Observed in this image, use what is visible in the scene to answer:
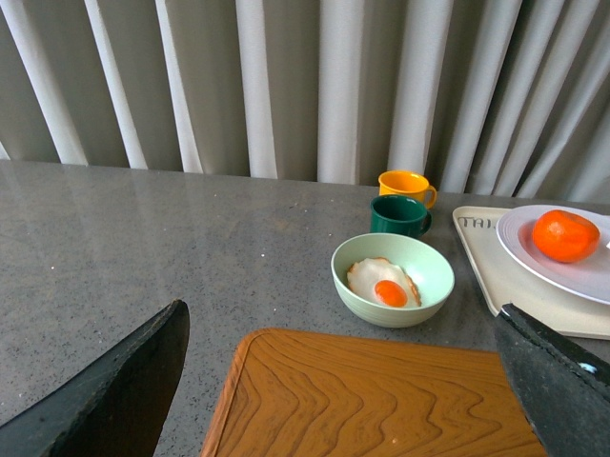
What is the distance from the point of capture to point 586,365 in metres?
0.07

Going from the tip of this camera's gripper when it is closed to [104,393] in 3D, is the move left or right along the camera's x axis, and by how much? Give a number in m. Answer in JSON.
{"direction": "left", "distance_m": 0.044}

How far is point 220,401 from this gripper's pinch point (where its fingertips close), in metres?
0.26

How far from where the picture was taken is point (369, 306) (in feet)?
1.17

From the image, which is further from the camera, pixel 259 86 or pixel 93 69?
pixel 93 69

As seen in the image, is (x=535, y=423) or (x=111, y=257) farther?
(x=111, y=257)

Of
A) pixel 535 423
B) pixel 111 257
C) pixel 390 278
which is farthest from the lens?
pixel 111 257

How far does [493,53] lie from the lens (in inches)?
21.30

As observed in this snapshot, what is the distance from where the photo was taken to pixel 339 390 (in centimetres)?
32.5

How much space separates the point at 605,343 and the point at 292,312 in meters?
0.33

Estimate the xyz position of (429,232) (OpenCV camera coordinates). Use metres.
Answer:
(0.186, -0.002, 0.566)

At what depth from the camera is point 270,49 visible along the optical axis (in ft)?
1.88

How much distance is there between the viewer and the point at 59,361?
36.2cm

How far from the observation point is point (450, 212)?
0.62 meters

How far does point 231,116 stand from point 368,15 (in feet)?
0.95

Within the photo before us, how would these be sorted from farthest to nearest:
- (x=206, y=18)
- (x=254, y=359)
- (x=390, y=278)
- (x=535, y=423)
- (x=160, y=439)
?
(x=206, y=18) > (x=390, y=278) > (x=254, y=359) > (x=160, y=439) > (x=535, y=423)

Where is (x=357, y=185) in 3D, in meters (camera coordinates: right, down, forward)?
(0.099, -0.090, 0.706)

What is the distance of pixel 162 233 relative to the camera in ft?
1.82

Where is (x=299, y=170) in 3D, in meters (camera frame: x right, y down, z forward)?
(-0.009, -0.122, 0.740)

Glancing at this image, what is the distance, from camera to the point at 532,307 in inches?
17.11

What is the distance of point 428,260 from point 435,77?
0.982 ft

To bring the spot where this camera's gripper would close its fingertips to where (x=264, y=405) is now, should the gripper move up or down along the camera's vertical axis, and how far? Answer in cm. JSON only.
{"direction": "down", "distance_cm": 12.1}

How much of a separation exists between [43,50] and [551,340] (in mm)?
803

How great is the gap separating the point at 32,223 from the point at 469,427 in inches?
24.93

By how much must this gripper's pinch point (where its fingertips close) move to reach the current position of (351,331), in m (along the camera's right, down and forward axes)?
(0.040, 0.081, 0.294)

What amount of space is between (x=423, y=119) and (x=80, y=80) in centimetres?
61.2

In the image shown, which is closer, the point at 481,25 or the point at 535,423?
the point at 535,423
